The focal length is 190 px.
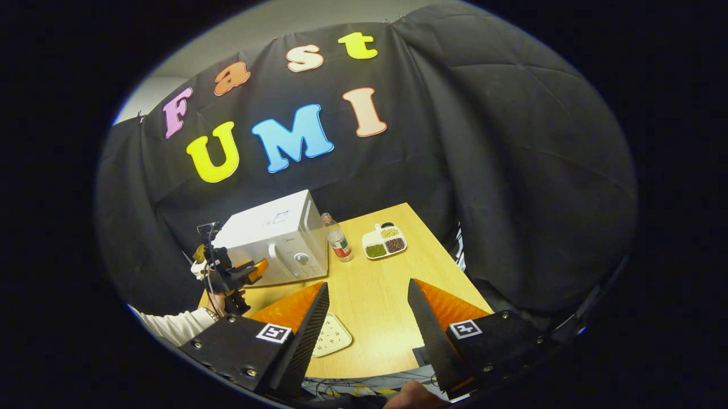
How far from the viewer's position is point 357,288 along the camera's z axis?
517mm

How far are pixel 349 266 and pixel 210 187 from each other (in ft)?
2.782

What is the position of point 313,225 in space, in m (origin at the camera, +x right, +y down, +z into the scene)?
(-0.178, 0.065, 0.617)

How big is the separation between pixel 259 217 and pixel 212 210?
49.5 centimetres

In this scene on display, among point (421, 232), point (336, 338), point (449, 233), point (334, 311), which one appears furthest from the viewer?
point (449, 233)

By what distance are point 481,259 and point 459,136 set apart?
0.668 metres

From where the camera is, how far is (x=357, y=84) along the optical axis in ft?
2.259

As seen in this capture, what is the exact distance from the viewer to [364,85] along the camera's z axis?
2.282ft

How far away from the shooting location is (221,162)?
669 millimetres

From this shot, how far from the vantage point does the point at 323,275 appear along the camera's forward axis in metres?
0.569

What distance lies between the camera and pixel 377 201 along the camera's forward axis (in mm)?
927

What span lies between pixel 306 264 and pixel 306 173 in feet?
1.598

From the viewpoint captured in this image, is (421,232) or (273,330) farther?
(421,232)

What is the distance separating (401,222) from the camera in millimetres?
762

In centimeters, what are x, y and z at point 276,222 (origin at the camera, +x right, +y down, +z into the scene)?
(-27.1, 4.8, 51.3)

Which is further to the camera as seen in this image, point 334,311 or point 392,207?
point 392,207

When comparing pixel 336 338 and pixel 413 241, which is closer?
pixel 336 338

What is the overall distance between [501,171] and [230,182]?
123.7cm

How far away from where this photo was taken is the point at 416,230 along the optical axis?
2.267 ft

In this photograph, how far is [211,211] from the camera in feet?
2.435

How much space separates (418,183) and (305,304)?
90.9 centimetres

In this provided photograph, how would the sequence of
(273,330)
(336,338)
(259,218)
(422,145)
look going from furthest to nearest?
1. (422,145)
2. (259,218)
3. (336,338)
4. (273,330)

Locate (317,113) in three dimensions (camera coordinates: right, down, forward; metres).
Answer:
(-0.219, -0.498, 0.708)
